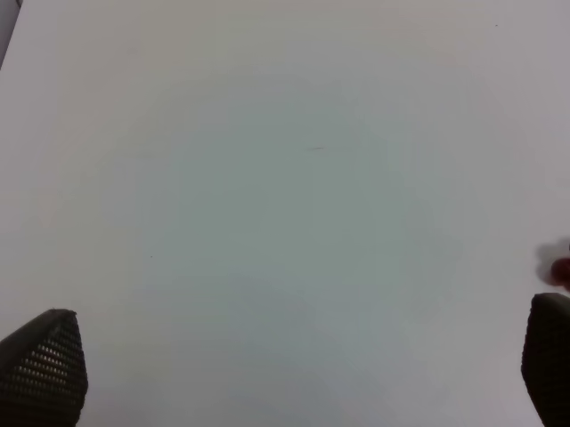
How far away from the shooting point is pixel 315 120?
1.541 feet

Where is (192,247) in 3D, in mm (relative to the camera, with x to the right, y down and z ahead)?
(-72, 25, 410)

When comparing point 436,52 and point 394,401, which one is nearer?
point 394,401

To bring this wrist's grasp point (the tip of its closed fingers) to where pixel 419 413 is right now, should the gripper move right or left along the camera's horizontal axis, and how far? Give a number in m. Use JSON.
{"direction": "right", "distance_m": 0.078}

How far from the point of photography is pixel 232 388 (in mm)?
354

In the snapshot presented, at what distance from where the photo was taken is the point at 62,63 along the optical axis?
0.516 metres

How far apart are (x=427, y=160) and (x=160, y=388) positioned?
265mm

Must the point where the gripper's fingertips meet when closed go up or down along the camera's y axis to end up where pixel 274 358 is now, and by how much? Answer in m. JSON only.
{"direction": "down", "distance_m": 0.068}

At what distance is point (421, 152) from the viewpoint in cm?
44.6

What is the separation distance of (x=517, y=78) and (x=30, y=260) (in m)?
0.429

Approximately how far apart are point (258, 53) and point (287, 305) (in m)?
0.255

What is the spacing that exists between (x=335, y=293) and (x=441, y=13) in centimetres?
31.2

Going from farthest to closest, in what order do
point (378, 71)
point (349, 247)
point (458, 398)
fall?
point (378, 71) → point (349, 247) → point (458, 398)

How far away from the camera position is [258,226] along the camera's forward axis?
0.417 m

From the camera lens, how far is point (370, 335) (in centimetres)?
36.7

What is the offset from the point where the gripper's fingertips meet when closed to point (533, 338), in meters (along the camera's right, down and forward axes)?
(0.049, -0.002, -0.004)

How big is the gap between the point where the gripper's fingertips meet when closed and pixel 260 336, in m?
0.258

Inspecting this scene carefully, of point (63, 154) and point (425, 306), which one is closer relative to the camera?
point (425, 306)

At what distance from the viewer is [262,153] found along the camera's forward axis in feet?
1.488

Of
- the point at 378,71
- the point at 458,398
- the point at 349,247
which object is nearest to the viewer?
the point at 458,398

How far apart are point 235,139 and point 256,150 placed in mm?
23

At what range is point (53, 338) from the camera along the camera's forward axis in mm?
106

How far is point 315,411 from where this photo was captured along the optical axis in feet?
1.129

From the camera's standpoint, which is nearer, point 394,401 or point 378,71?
point 394,401

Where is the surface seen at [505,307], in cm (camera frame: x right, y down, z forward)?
(14.8, 6.3, 37.3)

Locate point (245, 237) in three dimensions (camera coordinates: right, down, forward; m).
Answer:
(-0.032, 0.018, 0.412)

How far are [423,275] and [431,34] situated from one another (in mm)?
252
